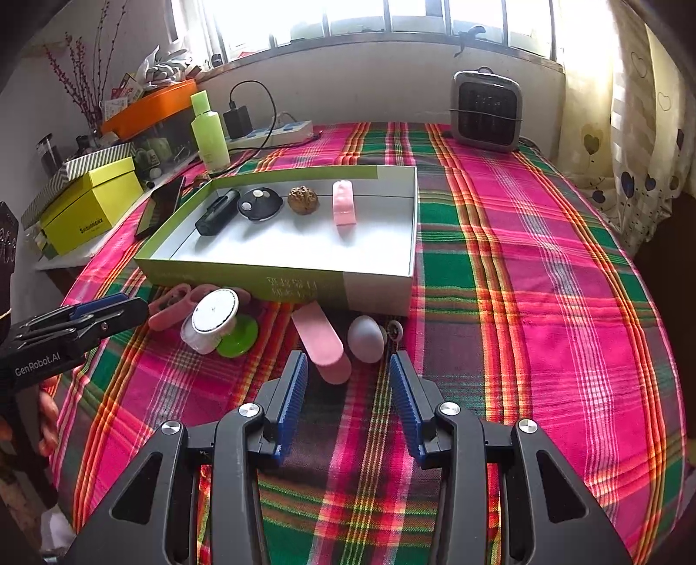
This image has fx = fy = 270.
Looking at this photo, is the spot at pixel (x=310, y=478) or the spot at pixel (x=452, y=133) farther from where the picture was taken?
Of the spot at pixel (x=310, y=478) and the spot at pixel (x=452, y=133), the one with the larger depth is the spot at pixel (x=452, y=133).
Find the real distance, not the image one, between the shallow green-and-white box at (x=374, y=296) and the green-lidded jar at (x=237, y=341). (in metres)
The straight-line distance between the shallow green-and-white box at (x=374, y=296) and the green-lidded jar at (x=237, y=341) is 0.091 m.
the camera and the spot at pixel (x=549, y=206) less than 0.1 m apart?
no
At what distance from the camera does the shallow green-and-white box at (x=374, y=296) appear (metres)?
The distance from the camera to the shallow green-and-white box at (x=374, y=296) is 0.153 m.
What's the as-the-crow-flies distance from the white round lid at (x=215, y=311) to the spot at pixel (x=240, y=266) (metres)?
The Euclidean distance from the white round lid at (x=215, y=311) to the spot at pixel (x=240, y=266) measures 0.034 m.
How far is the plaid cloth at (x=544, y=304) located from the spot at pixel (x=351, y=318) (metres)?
Measured in 3D, the distance from the plaid cloth at (x=544, y=304) to the spot at pixel (x=351, y=318) is 0.139 m.
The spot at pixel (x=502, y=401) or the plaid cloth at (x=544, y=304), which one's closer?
Of the plaid cloth at (x=544, y=304) and the spot at pixel (x=502, y=401), the camera is closer to the spot at pixel (x=502, y=401).
